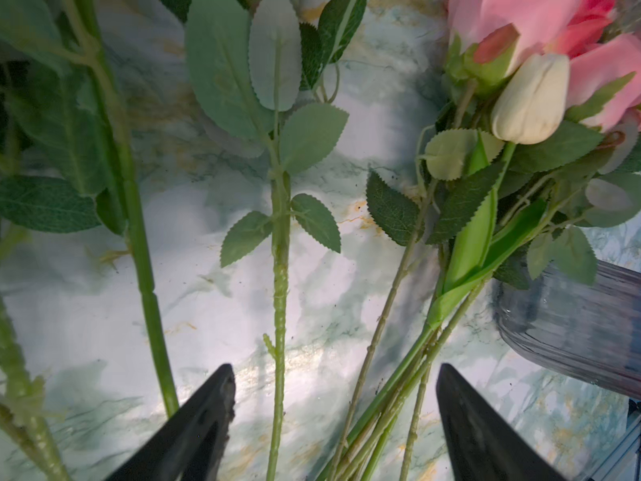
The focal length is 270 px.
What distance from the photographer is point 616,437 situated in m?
0.47

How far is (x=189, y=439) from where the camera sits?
72 mm

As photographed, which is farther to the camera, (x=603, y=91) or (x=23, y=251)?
(x=603, y=91)

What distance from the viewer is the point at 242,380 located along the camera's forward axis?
163 millimetres

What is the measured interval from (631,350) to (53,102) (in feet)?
1.15

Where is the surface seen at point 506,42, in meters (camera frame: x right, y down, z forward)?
(0.101, -0.101, 0.137)

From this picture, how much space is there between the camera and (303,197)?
0.13m

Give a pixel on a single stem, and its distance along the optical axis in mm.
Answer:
(278, 415), 160 mm

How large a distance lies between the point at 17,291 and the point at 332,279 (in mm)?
148

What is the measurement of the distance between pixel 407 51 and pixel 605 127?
0.446 feet

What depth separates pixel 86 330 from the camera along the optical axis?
0.13 m

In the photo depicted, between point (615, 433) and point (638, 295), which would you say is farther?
point (615, 433)

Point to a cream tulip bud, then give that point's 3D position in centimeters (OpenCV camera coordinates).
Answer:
(529, 99), at (11.5, -7.3, 14.0)

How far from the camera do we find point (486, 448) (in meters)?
0.07

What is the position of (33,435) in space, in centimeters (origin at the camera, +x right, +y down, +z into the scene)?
(-9.8, 6.2, 9.9)

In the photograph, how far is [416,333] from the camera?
0.22m

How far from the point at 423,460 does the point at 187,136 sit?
0.990 feet

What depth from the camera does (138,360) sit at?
13.9 centimetres
